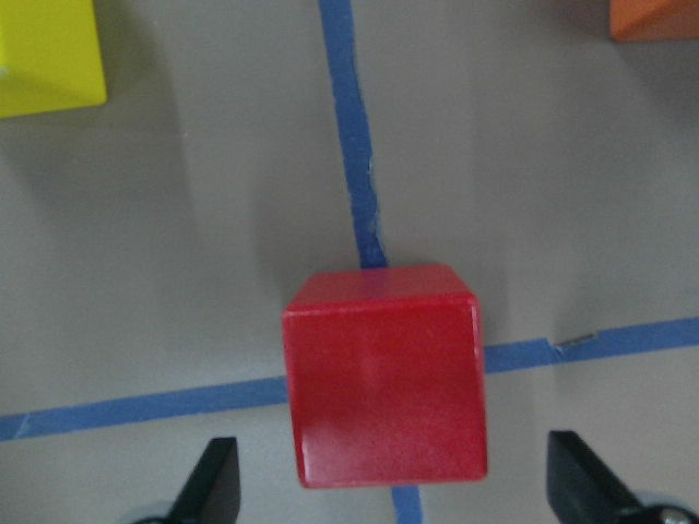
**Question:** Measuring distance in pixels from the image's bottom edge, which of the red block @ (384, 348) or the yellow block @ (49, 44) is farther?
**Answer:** the yellow block

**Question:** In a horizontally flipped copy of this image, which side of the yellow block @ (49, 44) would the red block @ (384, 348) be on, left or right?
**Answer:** left

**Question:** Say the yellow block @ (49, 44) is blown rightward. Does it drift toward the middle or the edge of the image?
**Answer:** the middle

